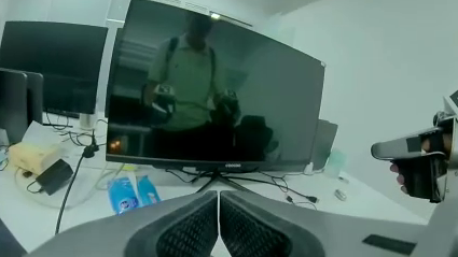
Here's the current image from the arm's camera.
1. Could a parallel gripper set to 70 cm close around the wide dark monitor at <246, 95>? Format: JSON
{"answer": true}
